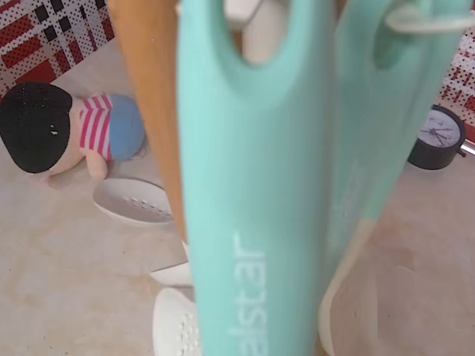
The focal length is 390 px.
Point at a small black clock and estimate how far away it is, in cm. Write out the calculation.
Pixel: (442, 134)
Endpoints: (425, 169), (453, 113)
Apparent size = √((453 - 425)² + (169 - 113)²) = 63 px
Actual size ≈ 9.3 cm
Distance = focal length × actual size / apparent size = 390 × 9.3 / 63 = 57.6 cm
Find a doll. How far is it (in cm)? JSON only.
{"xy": [57, 131], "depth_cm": 48.7}
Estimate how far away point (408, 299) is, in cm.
46.6
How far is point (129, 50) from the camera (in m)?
0.092
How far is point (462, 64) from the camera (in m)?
0.562
